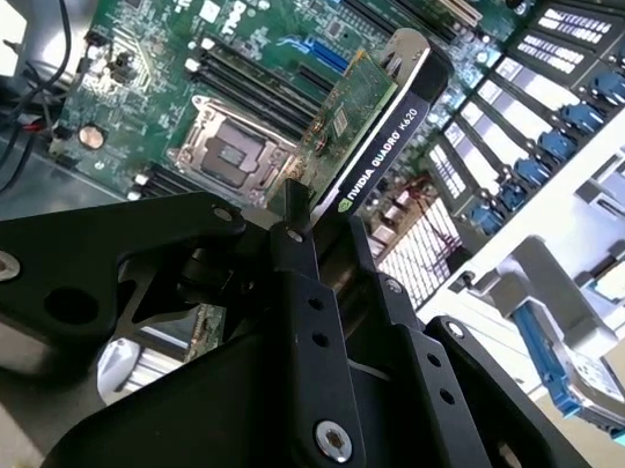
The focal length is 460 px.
> Give me the range from the camera to pixel (560, 128). Roughly is fine. Reply in plain English.
Looks like 11 in.
> I'm wondering how far pixel (435, 363) is from pixel (73, 172). Roughly is fine. Reply in plain English.
Roughly 16 in.
> Distance of pixel (73, 172) from the lens? Roughly is fine. Reply in plain English.
The camera is 16 in from pixel (73, 172).
> Check whether the distance from the camera to pixel (553, 386) exceeds 9 in. Answer yes or no.
yes
> Could you estimate how far pixel (61, 161) is from the camera? Roughly is fine. Reply in plain English.
I'd estimate 16 in.
> From where this photo was taken, how far away is pixel (239, 14)? Roughly is fine. Reply in plain English.
Somewhere near 14 in.
